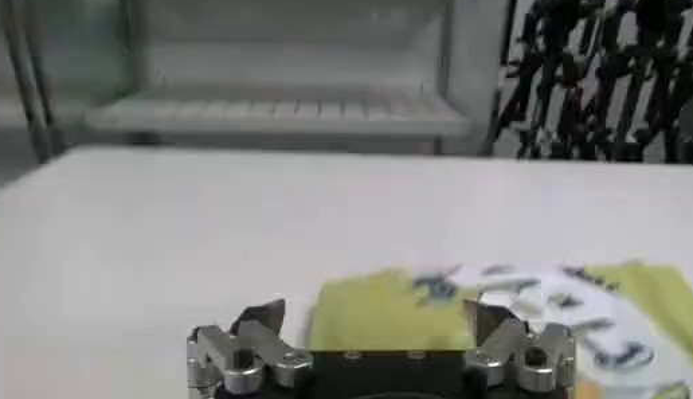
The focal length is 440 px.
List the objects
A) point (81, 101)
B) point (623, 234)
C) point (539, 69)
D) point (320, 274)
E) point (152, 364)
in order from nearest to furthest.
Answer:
point (152, 364)
point (320, 274)
point (623, 234)
point (81, 101)
point (539, 69)

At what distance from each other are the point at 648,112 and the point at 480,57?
0.699 m

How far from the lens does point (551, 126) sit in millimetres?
1163

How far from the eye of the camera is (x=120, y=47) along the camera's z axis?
1.251 m

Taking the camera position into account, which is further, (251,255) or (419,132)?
(419,132)

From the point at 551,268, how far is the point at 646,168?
1.179ft

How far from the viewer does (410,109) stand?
3.779 ft

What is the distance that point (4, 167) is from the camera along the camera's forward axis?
1.341 meters

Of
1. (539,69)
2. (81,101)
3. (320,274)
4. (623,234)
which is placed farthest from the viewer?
(539,69)

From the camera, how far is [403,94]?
1300 millimetres

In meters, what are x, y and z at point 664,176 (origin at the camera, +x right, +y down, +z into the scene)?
(0.424, -0.030, 0.584)

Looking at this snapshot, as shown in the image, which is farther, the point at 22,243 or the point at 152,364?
the point at 22,243

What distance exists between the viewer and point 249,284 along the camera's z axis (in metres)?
0.336

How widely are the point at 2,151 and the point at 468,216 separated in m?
1.454

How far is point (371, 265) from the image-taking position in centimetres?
36.7

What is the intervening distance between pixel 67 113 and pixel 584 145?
1325mm

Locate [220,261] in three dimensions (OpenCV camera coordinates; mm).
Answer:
(-103, 51, 364)

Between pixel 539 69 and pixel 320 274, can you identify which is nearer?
pixel 320 274

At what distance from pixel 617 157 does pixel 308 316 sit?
1.216 meters

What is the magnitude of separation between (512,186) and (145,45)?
1.198 meters

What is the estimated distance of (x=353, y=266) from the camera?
36.4 centimetres

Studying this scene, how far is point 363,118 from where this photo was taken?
1.045 m

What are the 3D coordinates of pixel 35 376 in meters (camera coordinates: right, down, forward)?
(-0.174, 0.099, 0.247)
